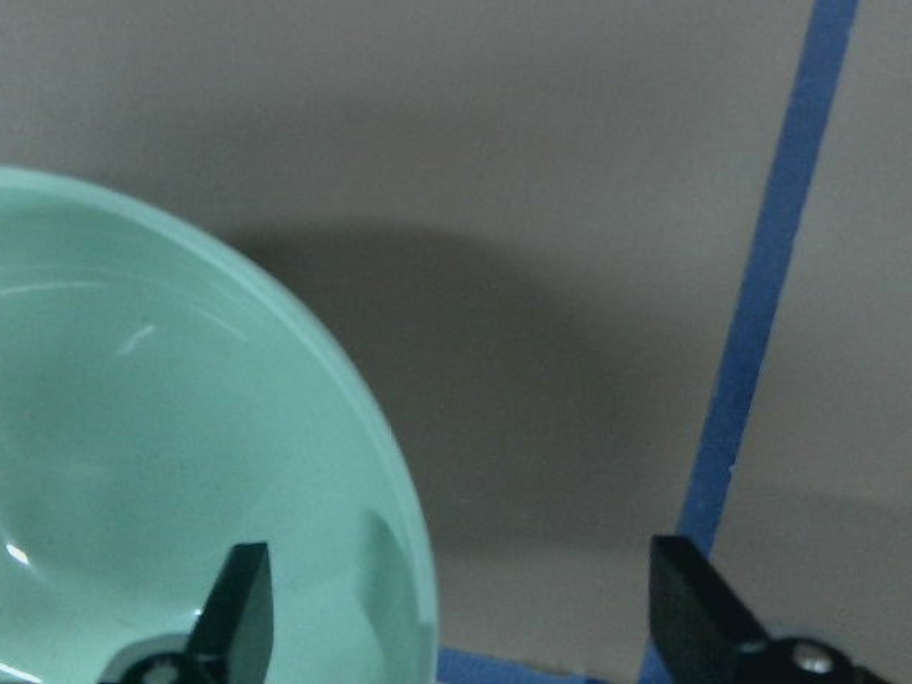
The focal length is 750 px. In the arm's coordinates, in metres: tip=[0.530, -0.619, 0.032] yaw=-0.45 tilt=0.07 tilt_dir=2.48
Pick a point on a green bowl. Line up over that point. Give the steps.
Green bowl: at (86, 443)
Spot straight below the gripper: (456, 509)
Offset right in the image ≈ -0.092 m
Offset up in the image ≈ 0.020 m
Image right, in the arm's axes = (cos(yaw), sin(yaw)) = (cos(-0.45), sin(-0.45)) = (0.900, -0.435)
Image up, in the arm's axes = (-sin(yaw), cos(yaw)) = (0.435, 0.900)
Move = offset right × image right + offset up × image up = -0.092 × (0.900, -0.435) + 0.020 × (0.435, 0.900) = (-0.074, 0.058) m
Target = tip + move = (0.530, -0.619) + (-0.074, 0.058) = (0.456, -0.561) m
Distance to move = √((-0.074)² + 0.058²) = 0.094 m
Lined up to begin with (within 0.02 m)? 0.094 ≥ 0.02, so no
